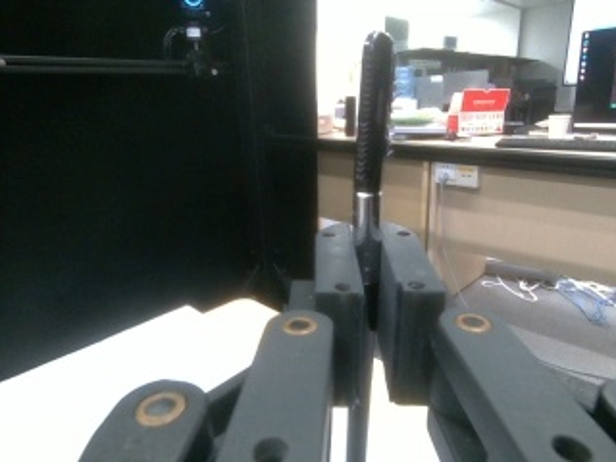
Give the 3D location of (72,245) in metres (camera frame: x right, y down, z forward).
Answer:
(-0.655, 0.040, 1.189)

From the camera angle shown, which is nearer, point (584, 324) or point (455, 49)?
point (584, 324)

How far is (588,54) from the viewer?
1.435 metres

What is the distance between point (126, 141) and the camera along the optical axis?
123.4cm

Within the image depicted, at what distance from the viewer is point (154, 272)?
4.507 ft

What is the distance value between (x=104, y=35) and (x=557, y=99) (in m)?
4.154

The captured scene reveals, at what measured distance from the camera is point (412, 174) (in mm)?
1638

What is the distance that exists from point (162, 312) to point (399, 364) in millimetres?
1452

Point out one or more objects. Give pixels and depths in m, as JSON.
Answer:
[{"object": "slim black pen", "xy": [374, 106], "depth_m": 0.093}]

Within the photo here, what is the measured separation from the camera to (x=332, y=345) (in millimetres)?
66

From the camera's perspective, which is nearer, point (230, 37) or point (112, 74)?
point (112, 74)

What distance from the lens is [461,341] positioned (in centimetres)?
6.5

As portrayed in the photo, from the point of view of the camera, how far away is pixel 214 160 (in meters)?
1.438

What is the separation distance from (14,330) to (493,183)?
1.513 meters

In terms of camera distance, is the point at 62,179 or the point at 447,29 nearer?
the point at 62,179

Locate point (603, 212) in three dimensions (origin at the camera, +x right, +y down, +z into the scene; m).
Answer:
(0.893, -0.055, 1.220)

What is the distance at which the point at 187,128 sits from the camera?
4.443 ft

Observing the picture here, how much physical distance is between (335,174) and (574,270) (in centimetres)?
103.8
